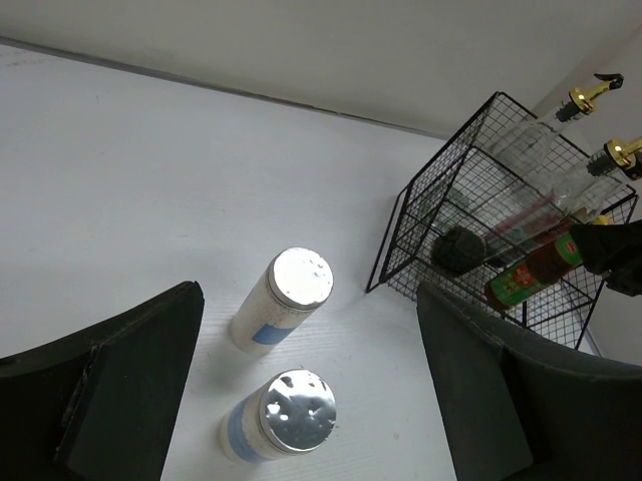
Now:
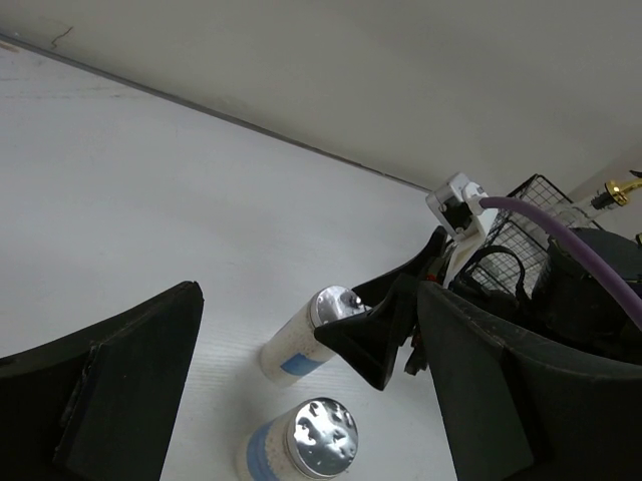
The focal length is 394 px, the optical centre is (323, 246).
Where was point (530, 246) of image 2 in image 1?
[497, 170]
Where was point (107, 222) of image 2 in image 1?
[33, 214]
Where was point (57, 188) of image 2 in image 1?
out of view
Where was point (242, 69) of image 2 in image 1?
[158, 13]
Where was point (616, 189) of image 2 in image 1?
[581, 97]
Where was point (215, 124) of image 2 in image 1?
[141, 83]
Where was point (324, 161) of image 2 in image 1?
[272, 108]
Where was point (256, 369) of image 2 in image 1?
[228, 343]
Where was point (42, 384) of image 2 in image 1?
on the gripper
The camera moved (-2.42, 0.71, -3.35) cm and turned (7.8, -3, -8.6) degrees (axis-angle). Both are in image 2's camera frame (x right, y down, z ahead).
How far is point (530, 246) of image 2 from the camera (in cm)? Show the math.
In image 1: (497, 170)
Lens distortion: small
Corrected for the turn = (497, 170) rotated by (-7.8, 3, 8.6) degrees = (525, 252)
Shift in y = 252 - 246 = 6 px, too small to triangulate
Depth ~ 53.2 cm
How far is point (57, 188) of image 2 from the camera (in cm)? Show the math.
In image 1: out of view, so can't triangulate
Depth ~ 45.4 cm
